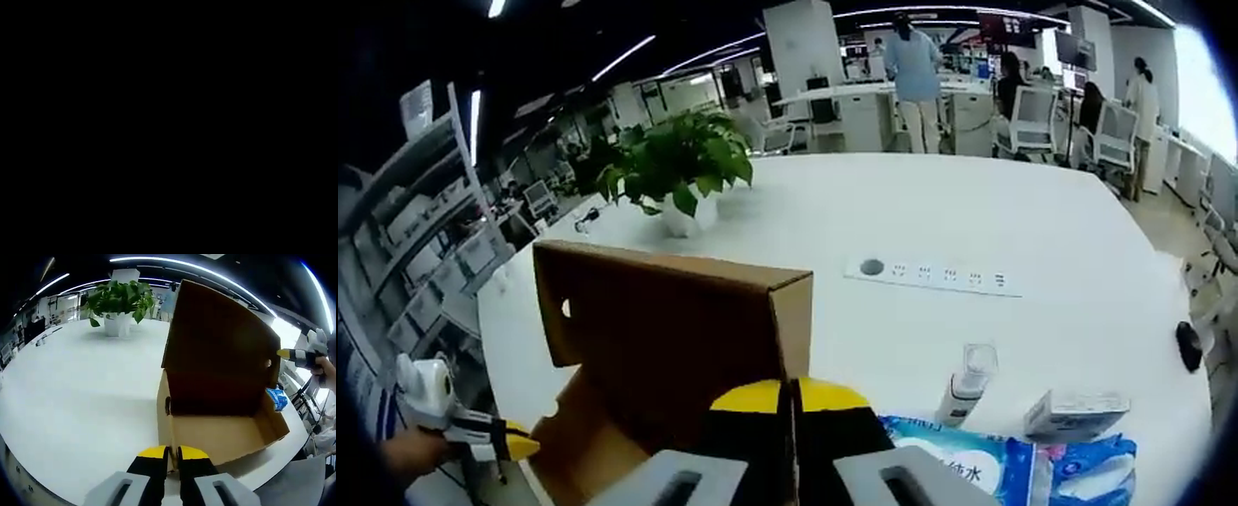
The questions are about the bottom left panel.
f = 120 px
Operator: Where along the depth axis is the spot at pixel (x=84, y=402), counting from the camera? Roughly is fine.
Robot: about 21cm
Operator: Distance of the spot at pixel (x=156, y=406) from the lens? Roughly is fine.
Robot: about 25cm
Operator: How far does the camera sit from the white table seen at (x=85, y=391)? Roughly is fine.
Robot: about 23cm
Operator: Between the spot at pixel (x=146, y=363) and the spot at pixel (x=204, y=355), what's closest to the camera?
Robot: the spot at pixel (x=204, y=355)
Operator: Given 20cm, is the spot at pixel (x=156, y=346) nearer the camera than that? Write 1 for yes and 0 for no.
Robot: 0
Operator: Work out which of the spot at pixel (x=104, y=346) and the spot at pixel (x=248, y=451) is closer to the camera.
Robot: the spot at pixel (x=248, y=451)
